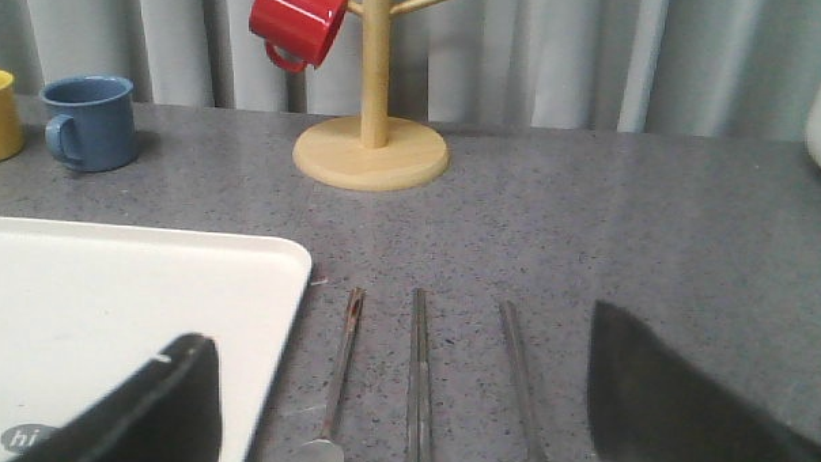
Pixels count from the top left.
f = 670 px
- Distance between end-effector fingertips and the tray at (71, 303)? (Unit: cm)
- 37.9 cm.
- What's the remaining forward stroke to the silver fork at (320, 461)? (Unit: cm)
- 16.0 cm.
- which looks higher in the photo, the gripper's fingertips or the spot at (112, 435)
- The gripper's fingertips.
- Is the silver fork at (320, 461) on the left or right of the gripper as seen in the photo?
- Left.
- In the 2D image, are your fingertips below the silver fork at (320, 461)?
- No.
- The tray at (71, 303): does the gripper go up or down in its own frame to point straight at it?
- Down.
